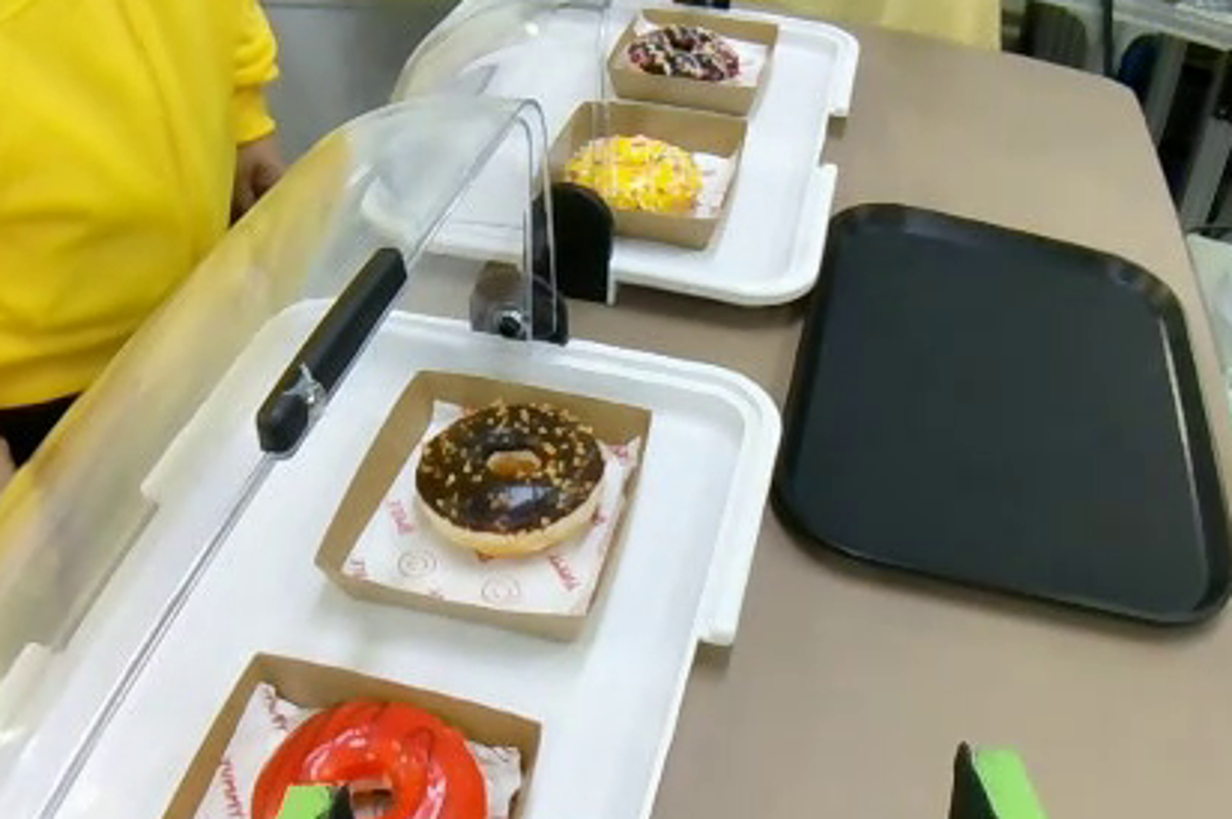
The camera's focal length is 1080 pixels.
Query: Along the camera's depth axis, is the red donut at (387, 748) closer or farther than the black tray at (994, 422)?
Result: Closer.
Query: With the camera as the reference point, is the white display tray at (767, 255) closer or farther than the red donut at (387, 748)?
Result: Farther.
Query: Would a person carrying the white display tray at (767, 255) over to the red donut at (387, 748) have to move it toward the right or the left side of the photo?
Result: Left.
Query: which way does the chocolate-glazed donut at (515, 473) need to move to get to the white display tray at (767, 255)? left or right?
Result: Right.
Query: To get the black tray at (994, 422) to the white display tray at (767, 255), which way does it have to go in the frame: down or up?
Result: Up.
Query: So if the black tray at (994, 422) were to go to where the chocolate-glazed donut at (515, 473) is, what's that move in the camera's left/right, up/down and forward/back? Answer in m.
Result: Left: 0.276 meters, then down: 0.033 meters, then back: 0.075 meters.
